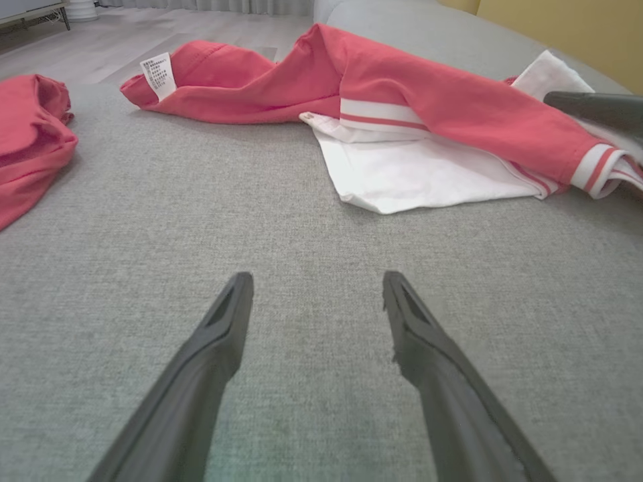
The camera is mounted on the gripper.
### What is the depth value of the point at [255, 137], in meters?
About 0.24 m from the camera.

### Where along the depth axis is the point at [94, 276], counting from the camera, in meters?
It's roughly 0.14 m from the lens.

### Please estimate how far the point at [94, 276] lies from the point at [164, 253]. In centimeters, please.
Approximately 3 cm.

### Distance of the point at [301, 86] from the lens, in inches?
That's 9 in.

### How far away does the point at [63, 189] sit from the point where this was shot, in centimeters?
Close to 18 cm.

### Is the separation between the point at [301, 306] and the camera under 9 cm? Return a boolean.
false

